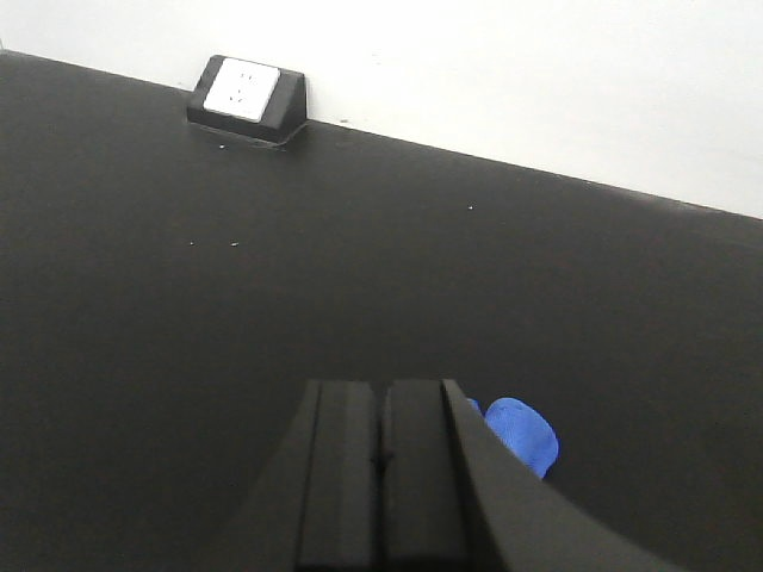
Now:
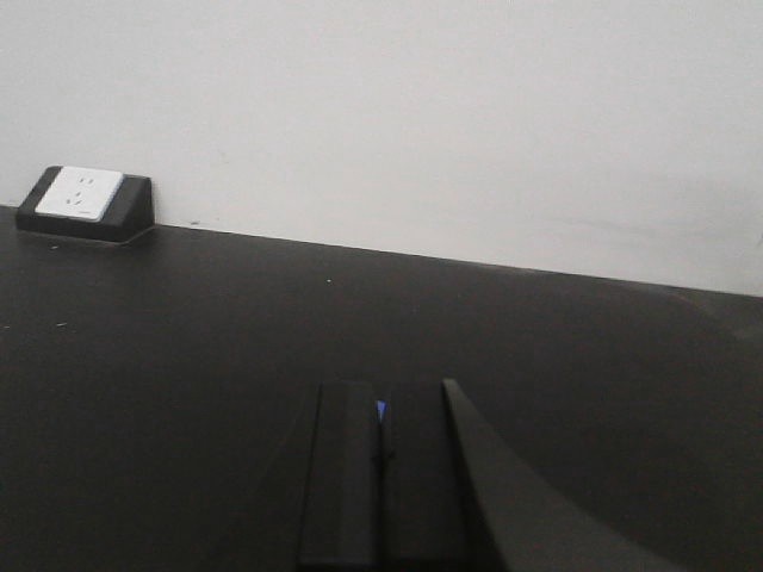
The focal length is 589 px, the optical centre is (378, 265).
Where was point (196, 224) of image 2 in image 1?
[345, 122]
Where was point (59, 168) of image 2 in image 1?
[221, 59]
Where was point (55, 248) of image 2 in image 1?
[222, 147]
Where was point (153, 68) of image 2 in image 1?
out of view
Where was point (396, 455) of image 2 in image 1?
on the gripper
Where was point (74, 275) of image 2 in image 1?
[239, 184]
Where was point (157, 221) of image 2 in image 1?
[310, 116]
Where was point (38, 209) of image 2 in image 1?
[206, 104]
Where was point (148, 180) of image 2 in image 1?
[302, 76]
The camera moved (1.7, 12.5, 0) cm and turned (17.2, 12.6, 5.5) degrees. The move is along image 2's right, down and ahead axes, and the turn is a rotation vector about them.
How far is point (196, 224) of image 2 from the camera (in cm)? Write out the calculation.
Same point in image 1: (345, 122)
Lens distortion: small
With the camera's turn undone = (345, 122) rotated by (-17.2, -12.6, -5.5) degrees = (208, 310)
Parallax in y = 310 - 224 = 86 px
Pixels from centre = 310 - 265 = 45 px
Depth = (focal length * move down - pixels from centre * move ahead) / parallax = (589 * 12.5 - 45 * 0) / 86 = (7362.5 - 0) / 86 = 7362.5 / 86 = 85.6 cm
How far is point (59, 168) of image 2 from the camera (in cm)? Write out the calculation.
Same point in image 1: (221, 59)
Lens distortion: small
With the camera's turn undone = (221, 59) rotated by (-17.2, -12.6, -5.5) degrees = (72, 257)
Parallax in y = 257 - 168 = 89 px
Pixels from centre = 257 - 265 = -8 px
Depth = (focal length * move down - pixels from centre * move ahead) / parallax = (589 * 12.5 - (-8) * 0) / 89 = (7362.5 - 0) / 89 = 7362.5 / 89 = 82.7 cm
